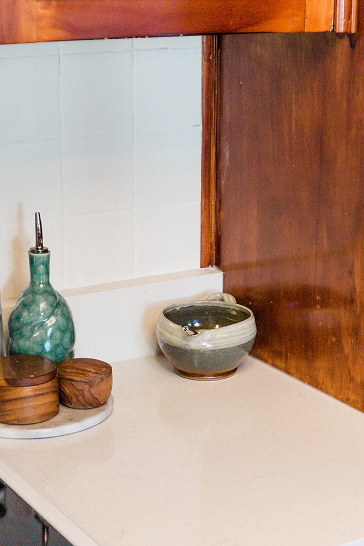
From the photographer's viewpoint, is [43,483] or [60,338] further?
[60,338]

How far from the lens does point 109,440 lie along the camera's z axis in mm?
1332

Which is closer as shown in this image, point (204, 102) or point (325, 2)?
point (325, 2)

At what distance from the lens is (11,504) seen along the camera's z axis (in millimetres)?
1160

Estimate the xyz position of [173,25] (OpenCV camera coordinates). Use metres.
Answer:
(-0.01, -0.30, 1.19)

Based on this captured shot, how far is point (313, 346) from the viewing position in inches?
58.5

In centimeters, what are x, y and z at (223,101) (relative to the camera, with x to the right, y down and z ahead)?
(7, -29, 162)

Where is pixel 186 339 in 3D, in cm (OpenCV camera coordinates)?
(1, 10, 149)

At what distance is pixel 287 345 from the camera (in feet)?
5.08

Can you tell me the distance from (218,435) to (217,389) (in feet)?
0.54

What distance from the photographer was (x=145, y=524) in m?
1.11

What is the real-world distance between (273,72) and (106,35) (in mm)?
401

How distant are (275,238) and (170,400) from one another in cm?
31

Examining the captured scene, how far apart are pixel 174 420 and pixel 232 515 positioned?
0.29 metres

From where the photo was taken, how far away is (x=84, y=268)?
159 centimetres

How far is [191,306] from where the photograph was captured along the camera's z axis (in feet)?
5.24

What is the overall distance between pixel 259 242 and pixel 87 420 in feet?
1.41

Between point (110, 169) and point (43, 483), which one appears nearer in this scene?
point (43, 483)

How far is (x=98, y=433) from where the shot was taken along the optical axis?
4.43ft

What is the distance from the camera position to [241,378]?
155 centimetres

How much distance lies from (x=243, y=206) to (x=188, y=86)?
220mm
